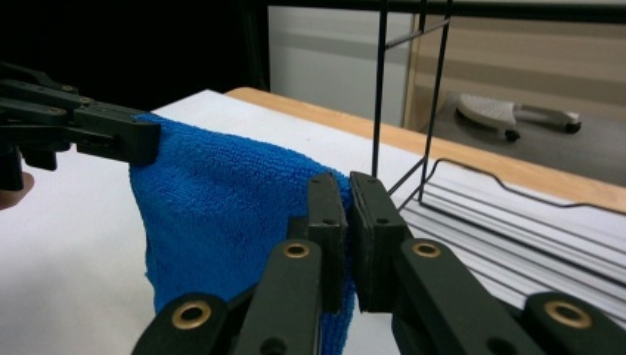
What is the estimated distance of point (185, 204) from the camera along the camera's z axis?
6.59 inches

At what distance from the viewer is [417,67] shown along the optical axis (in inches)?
56.86

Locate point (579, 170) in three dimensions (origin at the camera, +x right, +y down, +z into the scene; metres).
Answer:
(1.169, -0.028, 1.393)

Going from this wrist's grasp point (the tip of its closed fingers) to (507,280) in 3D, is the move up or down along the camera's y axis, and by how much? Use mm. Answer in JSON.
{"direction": "down", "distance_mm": 83}

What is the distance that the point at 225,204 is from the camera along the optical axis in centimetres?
15.7

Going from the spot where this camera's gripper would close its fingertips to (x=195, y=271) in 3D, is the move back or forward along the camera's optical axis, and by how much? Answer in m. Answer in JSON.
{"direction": "forward", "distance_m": 0.068}

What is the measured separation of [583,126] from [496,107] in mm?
458

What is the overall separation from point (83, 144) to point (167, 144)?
40mm

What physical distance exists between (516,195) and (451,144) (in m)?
0.155

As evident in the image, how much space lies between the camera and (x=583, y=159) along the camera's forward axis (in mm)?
1467

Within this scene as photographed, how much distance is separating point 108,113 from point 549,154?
182.9cm

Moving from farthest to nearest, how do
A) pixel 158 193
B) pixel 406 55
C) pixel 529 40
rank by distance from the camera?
pixel 406 55, pixel 529 40, pixel 158 193

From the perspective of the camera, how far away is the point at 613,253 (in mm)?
294

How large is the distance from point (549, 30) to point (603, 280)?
116.6 centimetres

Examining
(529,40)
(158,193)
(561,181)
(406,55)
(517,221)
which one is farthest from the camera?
(406,55)

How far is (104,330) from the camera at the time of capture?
258 mm

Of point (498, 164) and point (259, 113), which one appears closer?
point (498, 164)

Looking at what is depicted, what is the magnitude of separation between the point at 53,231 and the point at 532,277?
49.3 cm

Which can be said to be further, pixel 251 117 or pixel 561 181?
pixel 251 117

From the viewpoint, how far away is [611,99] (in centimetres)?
108.0

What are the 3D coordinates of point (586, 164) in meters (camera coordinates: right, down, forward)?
(1.227, -0.055, 1.423)

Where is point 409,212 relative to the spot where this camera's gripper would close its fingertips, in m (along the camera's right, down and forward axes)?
(0.099, 0.032, 0.242)

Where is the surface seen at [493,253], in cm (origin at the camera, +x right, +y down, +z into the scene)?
(17.2, 7.2, 30.2)

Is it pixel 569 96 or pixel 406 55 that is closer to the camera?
pixel 569 96

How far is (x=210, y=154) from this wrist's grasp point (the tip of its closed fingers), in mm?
78

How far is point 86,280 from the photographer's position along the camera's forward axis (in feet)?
0.987

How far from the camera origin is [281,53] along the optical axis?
183.5 cm
